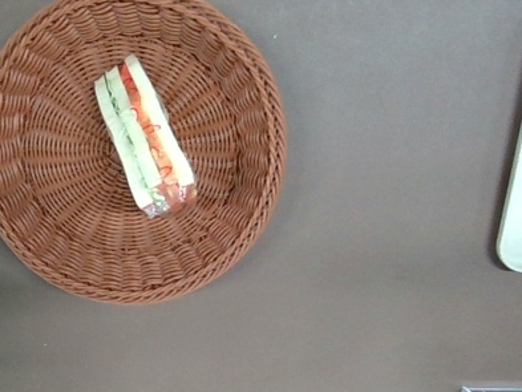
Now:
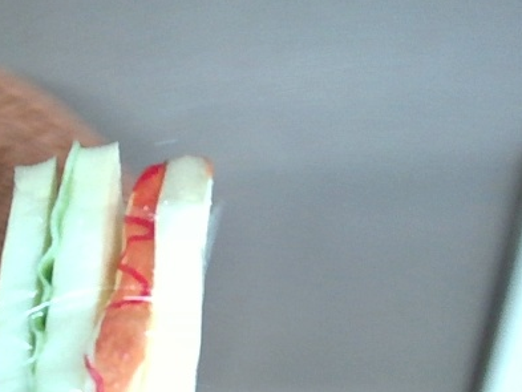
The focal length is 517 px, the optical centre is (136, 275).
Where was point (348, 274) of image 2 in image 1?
[400, 122]
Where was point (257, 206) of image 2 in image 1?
[335, 76]
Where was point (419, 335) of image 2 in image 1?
[453, 166]
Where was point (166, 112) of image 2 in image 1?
[276, 16]
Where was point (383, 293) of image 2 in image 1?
[425, 135]
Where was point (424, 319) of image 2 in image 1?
[457, 154]
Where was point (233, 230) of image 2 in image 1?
[319, 93]
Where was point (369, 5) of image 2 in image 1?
out of view
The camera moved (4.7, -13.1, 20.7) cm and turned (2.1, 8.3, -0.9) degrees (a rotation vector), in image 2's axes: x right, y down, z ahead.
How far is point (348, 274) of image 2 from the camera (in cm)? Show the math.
Same point in image 1: (400, 122)
Lens distortion: small
Corrected for the turn = (400, 122) rotated by (-2.1, -8.3, 0.9) degrees = (312, 154)
Disparity in y = 154 - 274 = -120 px
Pixels from centre = 154 - 275 = -121 px
Depth = (focal length * move down - pixels from centre * move ahead) / disparity = (517 * (-13.1) - (-121) * 20.7) / (-120) = (-6772.7 - (-2504.7)) / (-120) = -4268 / (-120) = 35.6 cm
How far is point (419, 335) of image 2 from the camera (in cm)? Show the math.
Same point in image 1: (453, 166)
Lens distortion: small
Corrected for the turn = (453, 166) rotated by (-2.1, -8.3, 0.9) degrees = (357, 197)
Disparity in y = 197 - 335 = -138 px
Pixels from centre = 197 - 275 = -78 px
Depth = (focal length * move down - pixels from centre * move ahead) / disparity = (517 * (-13.1) - (-78) * 20.7) / (-138) = (-6772.7 - (-1614.6)) / (-138) = -5158.1 / (-138) = 37.4 cm
